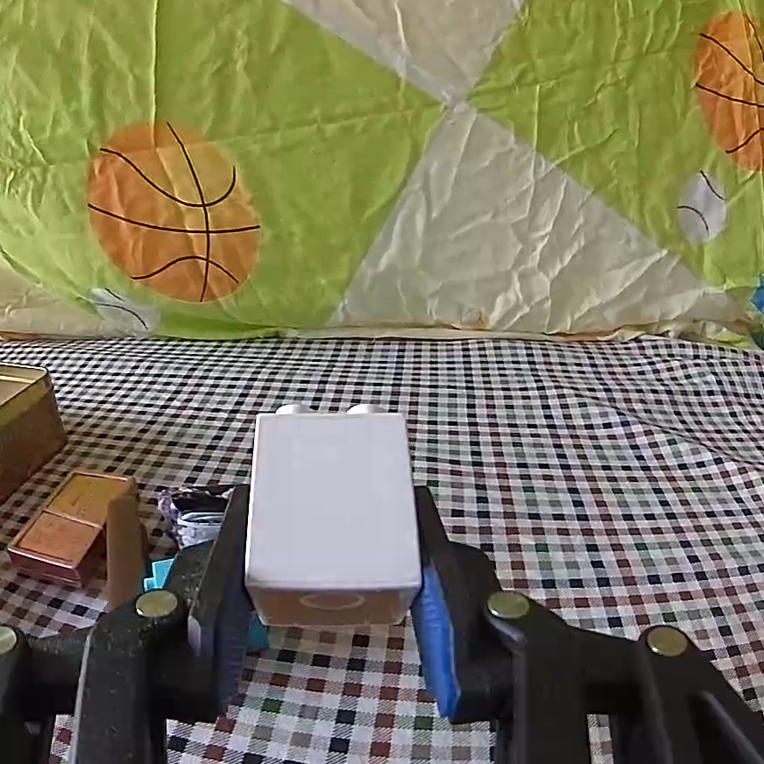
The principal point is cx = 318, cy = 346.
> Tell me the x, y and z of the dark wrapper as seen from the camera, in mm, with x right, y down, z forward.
[-58, 64, 225]
